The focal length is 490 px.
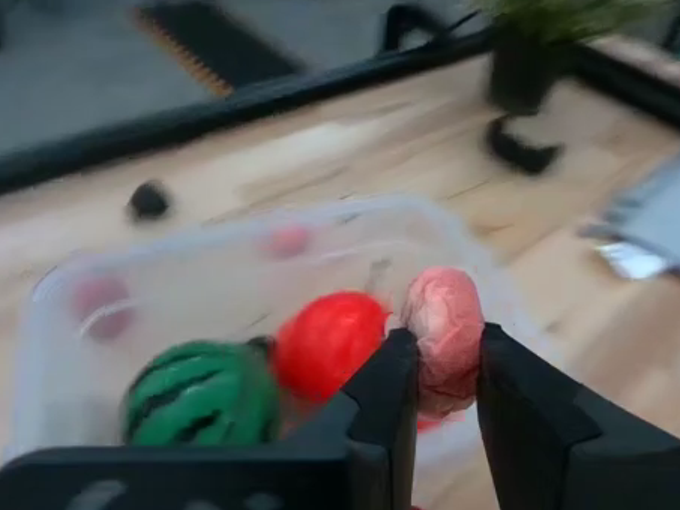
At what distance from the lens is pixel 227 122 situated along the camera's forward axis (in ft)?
1.377

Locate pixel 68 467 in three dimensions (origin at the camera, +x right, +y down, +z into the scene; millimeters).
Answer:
(-20, 16, 38)

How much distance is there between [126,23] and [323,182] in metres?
2.767

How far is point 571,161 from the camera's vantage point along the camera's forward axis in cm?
41.9

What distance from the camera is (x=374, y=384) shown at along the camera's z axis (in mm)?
75

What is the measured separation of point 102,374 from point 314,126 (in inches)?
10.38

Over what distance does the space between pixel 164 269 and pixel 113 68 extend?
2.455 meters

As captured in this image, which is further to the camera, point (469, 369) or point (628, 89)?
point (628, 89)

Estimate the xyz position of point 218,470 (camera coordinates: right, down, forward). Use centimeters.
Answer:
(-0.9, 1.6, 3.6)

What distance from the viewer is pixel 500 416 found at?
79mm

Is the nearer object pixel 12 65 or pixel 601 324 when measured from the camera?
pixel 601 324

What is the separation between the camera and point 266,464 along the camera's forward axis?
36 millimetres

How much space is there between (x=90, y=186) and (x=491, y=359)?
346mm

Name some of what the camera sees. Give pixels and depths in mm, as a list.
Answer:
- green striped ball (201, 393): 182 mm

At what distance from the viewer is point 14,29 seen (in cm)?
251.4

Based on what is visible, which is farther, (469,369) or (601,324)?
(601,324)

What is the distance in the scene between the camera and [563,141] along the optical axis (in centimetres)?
44.1

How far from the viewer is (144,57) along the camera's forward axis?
94.62 inches
